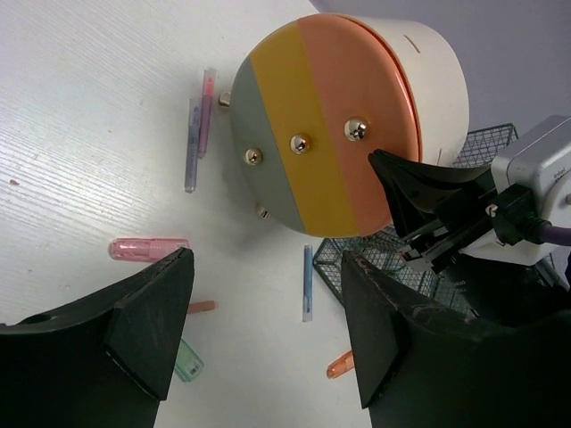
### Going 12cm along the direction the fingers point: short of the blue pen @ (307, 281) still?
Yes.

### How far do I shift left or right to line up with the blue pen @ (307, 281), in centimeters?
4.9cm to the right.

